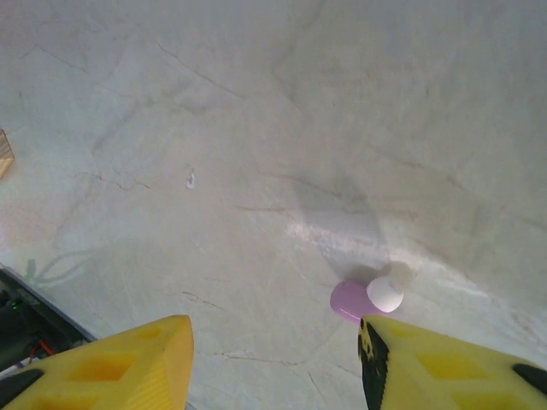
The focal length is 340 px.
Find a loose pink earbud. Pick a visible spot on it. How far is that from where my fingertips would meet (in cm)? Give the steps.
Where the fingertips would meet: at (274, 332), depth ≈ 9.3 cm
Loose pink earbud: at (363, 299), depth ≈ 12.8 cm
Ahead = object depth - fingertip depth = 12.8 - 9.3 = 3.5 cm
Right of the fingertips ≈ 3.5 cm
Down from the fingertips ≈ 0.1 cm
Distance = √(ahead² + right² + down²) = √(3.5² + 3.5² + 0.1²) = 5.0 cm
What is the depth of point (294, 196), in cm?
13.9
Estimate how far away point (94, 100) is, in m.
0.206
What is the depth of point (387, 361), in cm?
7.1
